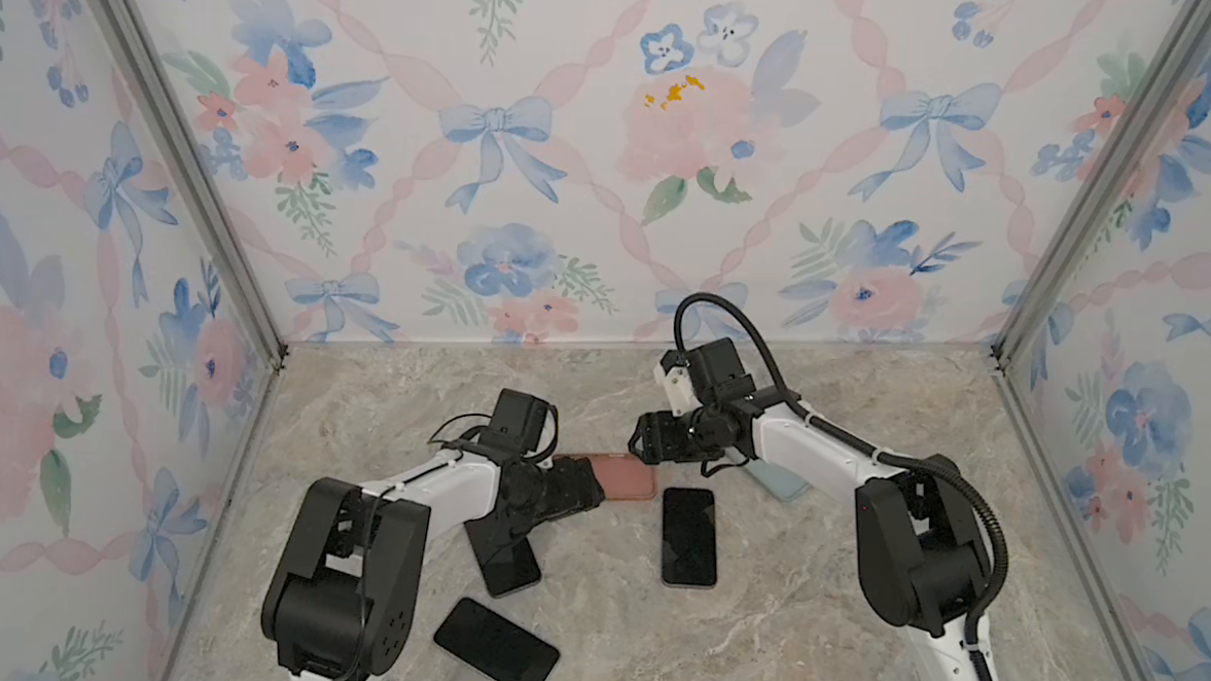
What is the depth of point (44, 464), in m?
0.75
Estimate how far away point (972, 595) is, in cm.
63.5
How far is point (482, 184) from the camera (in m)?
1.05
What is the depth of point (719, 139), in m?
1.01
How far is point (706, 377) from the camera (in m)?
0.90
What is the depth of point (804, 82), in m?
0.94
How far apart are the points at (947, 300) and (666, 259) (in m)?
0.45
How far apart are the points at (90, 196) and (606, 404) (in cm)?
68.9
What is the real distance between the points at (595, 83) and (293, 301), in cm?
58.3
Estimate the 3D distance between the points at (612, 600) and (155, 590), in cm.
56.6
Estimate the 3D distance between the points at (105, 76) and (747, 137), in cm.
76.0
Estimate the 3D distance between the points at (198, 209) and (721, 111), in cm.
70.0
